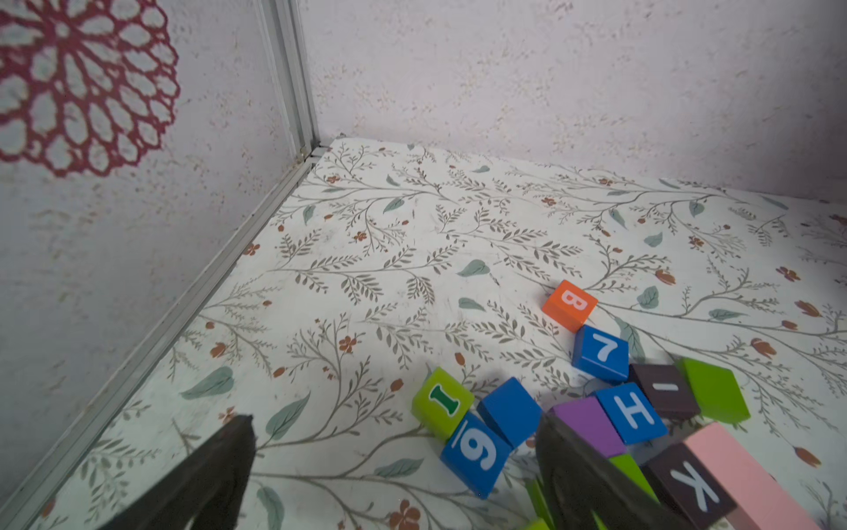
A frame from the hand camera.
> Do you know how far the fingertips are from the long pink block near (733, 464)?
About 0.200 m straight-line.
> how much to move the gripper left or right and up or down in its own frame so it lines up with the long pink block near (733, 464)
It's 0.181 m right and 0.077 m down in the gripper's frame.
